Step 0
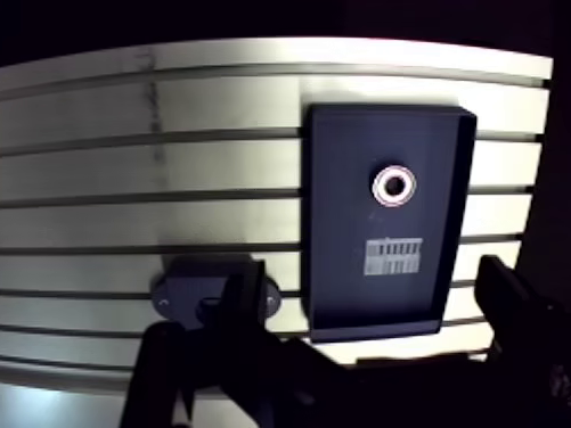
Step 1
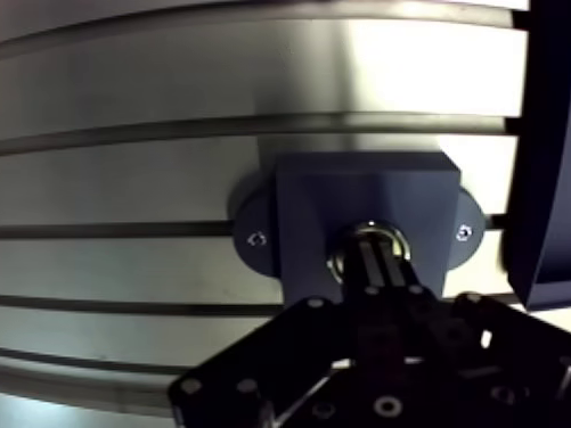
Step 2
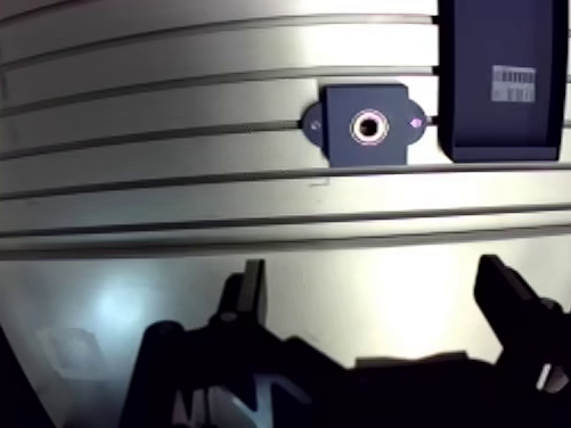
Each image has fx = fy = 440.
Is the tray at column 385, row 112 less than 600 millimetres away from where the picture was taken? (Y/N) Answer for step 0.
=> Y
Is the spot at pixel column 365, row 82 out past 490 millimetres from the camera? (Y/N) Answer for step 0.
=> N
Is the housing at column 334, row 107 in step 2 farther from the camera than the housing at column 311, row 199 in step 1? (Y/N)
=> Y
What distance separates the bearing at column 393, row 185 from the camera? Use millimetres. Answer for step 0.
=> ~345 millimetres
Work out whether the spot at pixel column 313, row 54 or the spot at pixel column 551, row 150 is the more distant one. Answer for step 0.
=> the spot at pixel column 551, row 150
